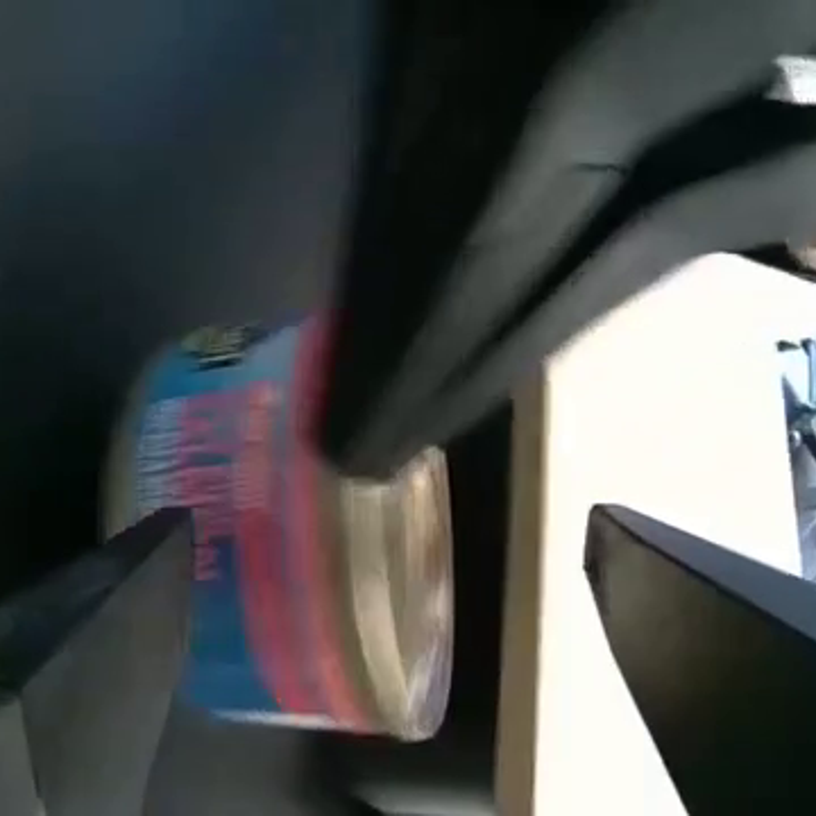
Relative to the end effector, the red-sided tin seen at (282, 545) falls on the left.
